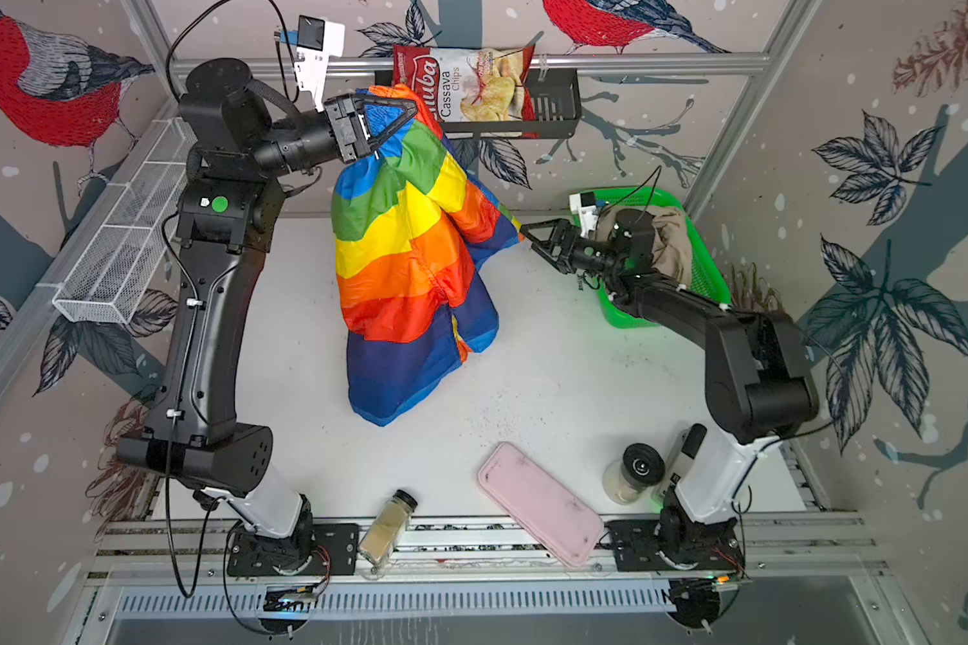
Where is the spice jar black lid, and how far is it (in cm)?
(394, 516), 75.1 cm
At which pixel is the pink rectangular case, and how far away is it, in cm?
(548, 511), 75.6 cm
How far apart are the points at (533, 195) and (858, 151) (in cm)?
65.9
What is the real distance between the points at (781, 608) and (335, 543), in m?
0.681
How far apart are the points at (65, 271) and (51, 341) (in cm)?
11.1
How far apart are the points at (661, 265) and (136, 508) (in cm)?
113.2
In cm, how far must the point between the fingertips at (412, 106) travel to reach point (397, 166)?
7.1
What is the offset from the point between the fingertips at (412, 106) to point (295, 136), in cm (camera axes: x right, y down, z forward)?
-11.7, 4.8, -5.5
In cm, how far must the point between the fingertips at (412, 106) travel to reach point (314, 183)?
14.2
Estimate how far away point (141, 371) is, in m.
0.868
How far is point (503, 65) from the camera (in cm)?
88.1
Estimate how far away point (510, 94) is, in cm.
90.8
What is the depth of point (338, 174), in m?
0.654
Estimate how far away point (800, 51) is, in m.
0.915
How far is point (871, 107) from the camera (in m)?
0.735
